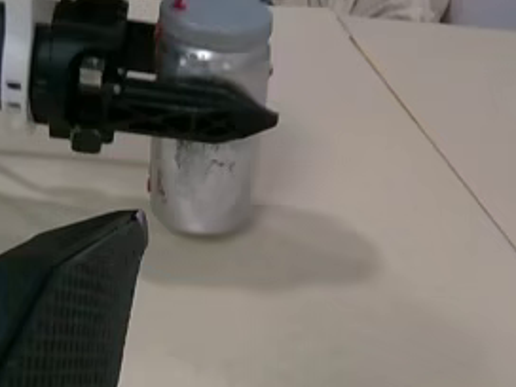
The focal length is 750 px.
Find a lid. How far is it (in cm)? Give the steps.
Pixel: (202, 18)
Edges: (162, 11), (270, 29)
Apparent size = √((270 - 162)² + (29 - 11)²) = 109 px
Real size ≈ 5.1 cm
Distance from the camera = focal length · real size / apparent size = 750 · 5.1 / 109 = 35.1 cm
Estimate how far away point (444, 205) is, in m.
0.49
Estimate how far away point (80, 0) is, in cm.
33.0
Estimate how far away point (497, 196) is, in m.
0.51
